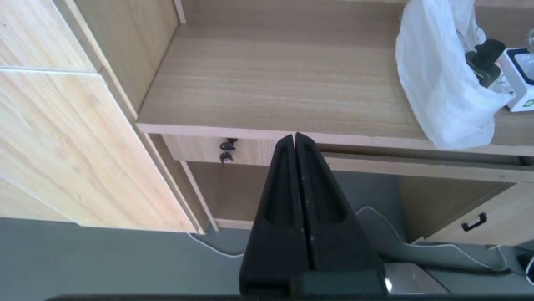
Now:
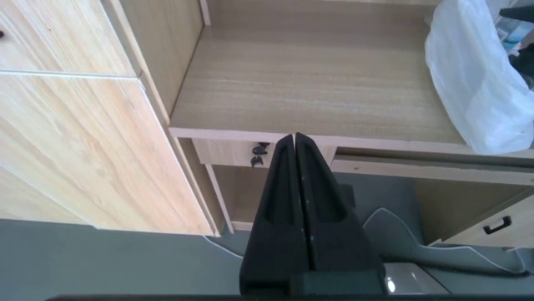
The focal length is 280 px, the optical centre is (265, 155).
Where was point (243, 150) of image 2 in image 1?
[212, 146]
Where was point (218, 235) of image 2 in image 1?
[202, 232]
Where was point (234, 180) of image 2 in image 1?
[217, 178]
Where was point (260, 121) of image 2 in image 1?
[226, 117]
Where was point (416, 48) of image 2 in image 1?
[388, 45]
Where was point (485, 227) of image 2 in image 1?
[463, 224]
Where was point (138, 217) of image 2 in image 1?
[120, 214]
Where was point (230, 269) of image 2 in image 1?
[214, 267]
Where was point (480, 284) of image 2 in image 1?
[462, 282]
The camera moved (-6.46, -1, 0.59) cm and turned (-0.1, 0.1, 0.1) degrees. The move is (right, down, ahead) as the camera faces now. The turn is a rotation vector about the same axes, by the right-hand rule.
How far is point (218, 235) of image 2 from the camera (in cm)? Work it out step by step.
In image 1: (202, 232)
Lens distortion: small
With the camera's turn undone = (202, 232) rotated by (0.1, -0.1, -0.1) degrees = (202, 232)
Parallax in x = 202 - 218 = -16 px
Pixels from centre = 202 - 265 = -63 px
Depth = (focal length * move right - pixels from centre * move ahead) / parallax = (280 * (-6.46) - (-63) * 0.59) / (-16) = (-1808.8 - (-37.17)) / (-16) = -1771.63 / (-16) = 110.7 cm
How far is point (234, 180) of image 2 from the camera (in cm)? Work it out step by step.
In image 1: (217, 178)
Lens distortion: small
With the camera's turn undone = (217, 178) rotated by (0.1, -0.1, -0.1) degrees = (217, 178)
Parallax in x = 217 - 234 = -17 px
Pixels from centre = 217 - 265 = -48 px
Depth = (focal length * move right - pixels from centre * move ahead) / parallax = (280 * (-6.46) - (-48) * 0.59) / (-17) = (-1808.8 - (-28.32)) / (-17) = -1780.48 / (-17) = 104.7 cm
